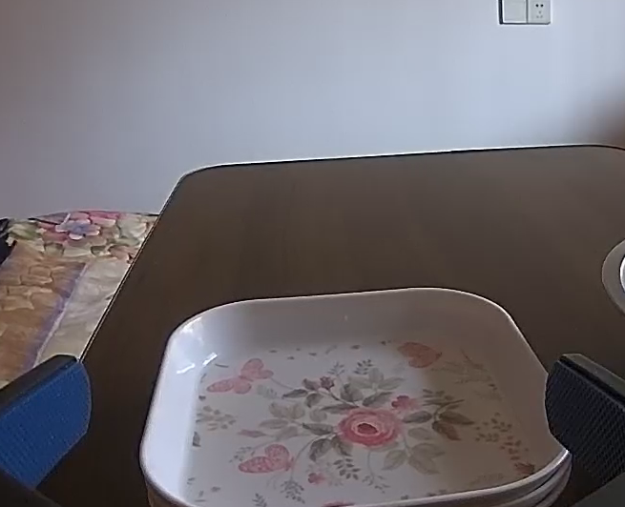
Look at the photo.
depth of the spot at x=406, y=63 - 82 in.
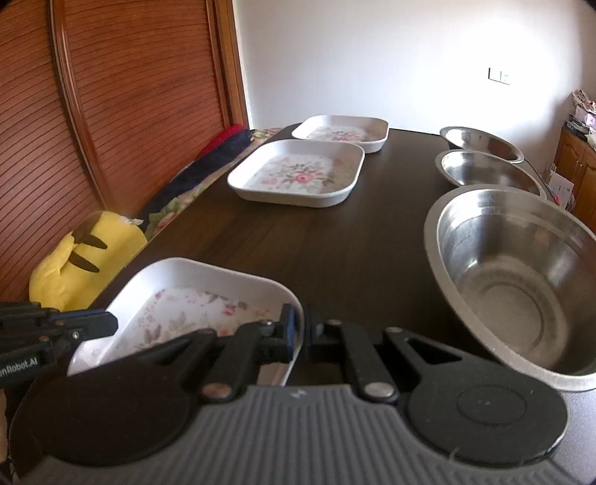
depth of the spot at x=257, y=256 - 9 in.
